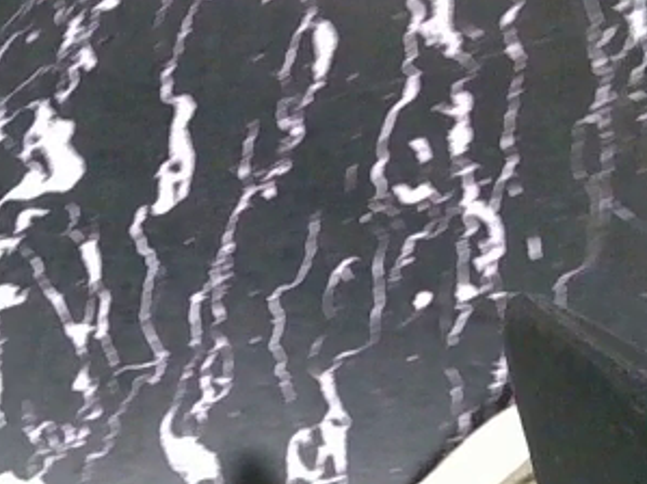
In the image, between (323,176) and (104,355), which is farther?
(323,176)

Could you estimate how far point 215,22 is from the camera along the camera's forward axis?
0.37m

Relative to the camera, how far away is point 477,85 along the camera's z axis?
1.315ft

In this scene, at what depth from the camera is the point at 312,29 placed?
384mm

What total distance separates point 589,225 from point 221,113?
18.0cm

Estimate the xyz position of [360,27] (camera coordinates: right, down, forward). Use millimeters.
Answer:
(17, -99, 389)

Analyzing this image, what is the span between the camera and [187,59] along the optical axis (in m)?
0.37

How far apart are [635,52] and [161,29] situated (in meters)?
0.23

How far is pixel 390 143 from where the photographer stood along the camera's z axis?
388mm

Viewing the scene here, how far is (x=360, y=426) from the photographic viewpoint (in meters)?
0.37

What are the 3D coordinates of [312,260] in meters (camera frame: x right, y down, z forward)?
(-0.005, 0.008, 0.375)

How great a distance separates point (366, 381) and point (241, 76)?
0.14 m

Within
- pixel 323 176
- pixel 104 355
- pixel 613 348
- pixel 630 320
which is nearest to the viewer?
pixel 613 348

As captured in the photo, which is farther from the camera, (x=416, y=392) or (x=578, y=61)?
(x=578, y=61)

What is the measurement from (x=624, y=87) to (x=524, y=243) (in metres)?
0.09

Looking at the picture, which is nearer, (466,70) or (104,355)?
(104,355)

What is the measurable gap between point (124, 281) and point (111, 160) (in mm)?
52

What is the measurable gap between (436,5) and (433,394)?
0.18m

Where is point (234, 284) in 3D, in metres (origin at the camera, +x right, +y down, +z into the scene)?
(-0.039, 0.018, 0.366)

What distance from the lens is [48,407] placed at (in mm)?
343

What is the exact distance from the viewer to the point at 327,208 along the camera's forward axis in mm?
379

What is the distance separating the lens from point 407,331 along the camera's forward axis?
383 mm

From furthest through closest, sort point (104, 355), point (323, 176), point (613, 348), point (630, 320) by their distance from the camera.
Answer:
point (630, 320) → point (323, 176) → point (104, 355) → point (613, 348)
